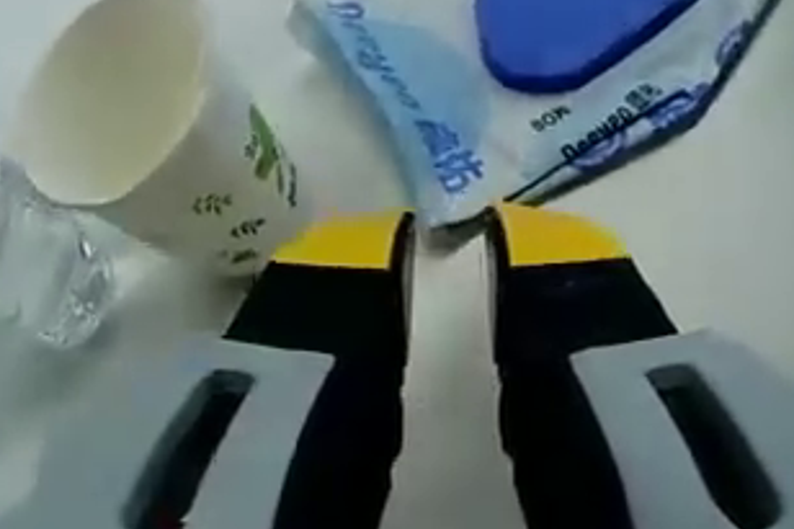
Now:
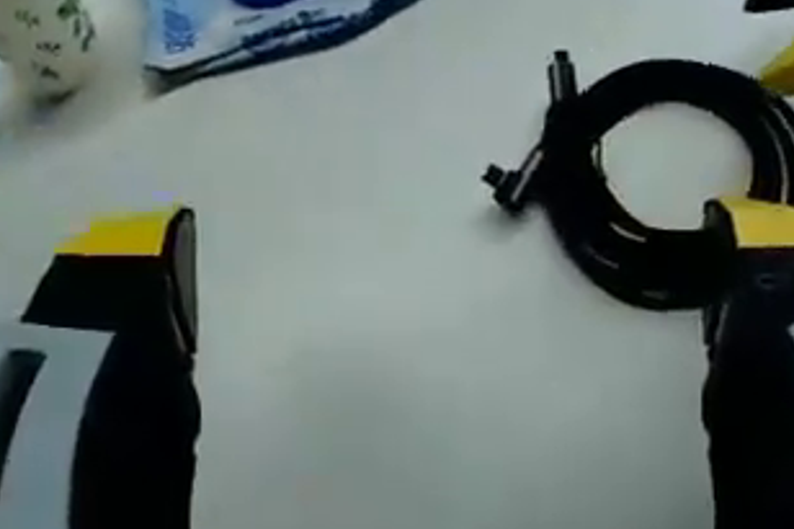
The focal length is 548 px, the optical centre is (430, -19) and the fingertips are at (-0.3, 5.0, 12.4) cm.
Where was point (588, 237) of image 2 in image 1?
out of view
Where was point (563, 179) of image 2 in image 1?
out of view
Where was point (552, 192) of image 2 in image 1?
out of view
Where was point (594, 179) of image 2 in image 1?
out of view
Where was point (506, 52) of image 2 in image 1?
out of view
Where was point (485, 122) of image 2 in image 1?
out of view
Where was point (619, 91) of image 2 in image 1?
out of view
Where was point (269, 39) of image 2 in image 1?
[600, 144]
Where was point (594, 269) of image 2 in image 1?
out of view
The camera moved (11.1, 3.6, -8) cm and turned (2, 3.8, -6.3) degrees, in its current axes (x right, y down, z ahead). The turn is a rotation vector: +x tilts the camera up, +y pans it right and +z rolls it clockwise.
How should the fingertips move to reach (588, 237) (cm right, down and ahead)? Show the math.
Same point in image 1: out of view, so can't triangulate
Depth by eye ≈ 16.2 cm
Right of the camera ≈ 5.2 cm
Down from the camera ≈ 8.5 cm
From the fingertips = (right, down, depth) − fingertips = (5.2, 8.5, 16.2) − (-0.3, 5.0, 12.4) = (5.5, 3.5, 3.8) cm
Is that point where the fingertips would close? no
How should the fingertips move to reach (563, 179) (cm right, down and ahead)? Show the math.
Same point in image 1: out of view, so can't triangulate
Depth by eye ≈ 18.1 cm
Right of the camera ≈ 4.7 cm
Down from the camera ≈ 7.0 cm
From the fingertips = (right, down, depth) − fingertips = (4.7, 7.0, 18.1) − (-0.3, 5.0, 12.4) = (5.0, 2.0, 5.7) cm
Is that point where the fingertips would close? no
